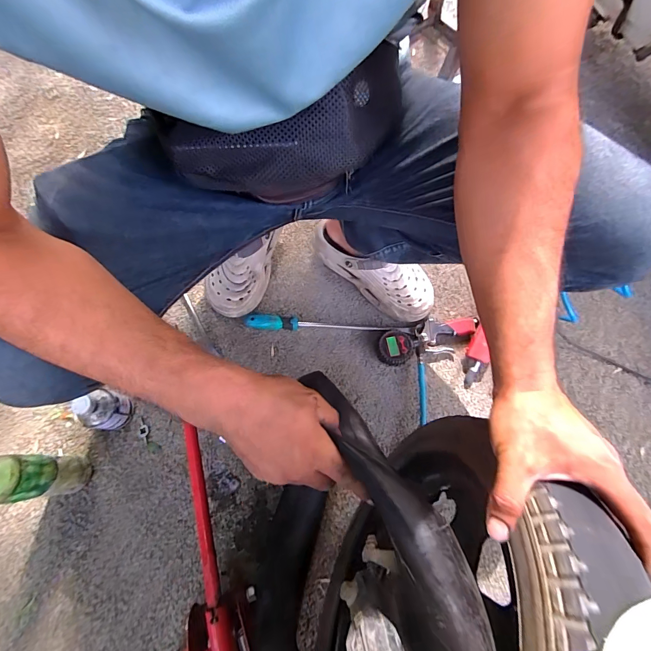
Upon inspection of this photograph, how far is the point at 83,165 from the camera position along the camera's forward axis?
15.11 inches

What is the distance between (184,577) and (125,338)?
1.635ft

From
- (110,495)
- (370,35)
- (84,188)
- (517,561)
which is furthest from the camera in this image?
(110,495)

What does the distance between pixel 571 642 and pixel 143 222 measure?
48.9 cm

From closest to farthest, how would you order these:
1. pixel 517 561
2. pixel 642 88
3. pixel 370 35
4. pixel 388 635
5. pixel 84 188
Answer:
pixel 370 35
pixel 517 561
pixel 388 635
pixel 84 188
pixel 642 88

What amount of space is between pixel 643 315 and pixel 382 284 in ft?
1.906

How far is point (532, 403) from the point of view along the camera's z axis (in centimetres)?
28.2

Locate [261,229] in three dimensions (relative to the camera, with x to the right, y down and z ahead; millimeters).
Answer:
(-84, -126, 460)

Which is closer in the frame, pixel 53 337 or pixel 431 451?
pixel 53 337

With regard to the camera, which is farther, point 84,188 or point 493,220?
point 84,188

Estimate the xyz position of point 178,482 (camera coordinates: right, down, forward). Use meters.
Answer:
(-0.259, 0.277, 0.619)

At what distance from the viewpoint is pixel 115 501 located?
1.977 ft

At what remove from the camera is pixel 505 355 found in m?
0.298

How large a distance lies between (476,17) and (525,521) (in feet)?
1.206

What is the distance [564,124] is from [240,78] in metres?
0.249

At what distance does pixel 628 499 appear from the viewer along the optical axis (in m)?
0.250

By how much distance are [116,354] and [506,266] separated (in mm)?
331

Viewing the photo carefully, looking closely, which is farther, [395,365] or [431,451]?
[395,365]

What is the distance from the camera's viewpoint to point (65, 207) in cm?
36.6

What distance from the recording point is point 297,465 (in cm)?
29.5

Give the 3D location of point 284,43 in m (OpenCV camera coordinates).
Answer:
(-0.023, -0.161, 0.201)

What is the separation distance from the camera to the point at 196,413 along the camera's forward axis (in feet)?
0.962

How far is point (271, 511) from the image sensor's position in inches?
23.59
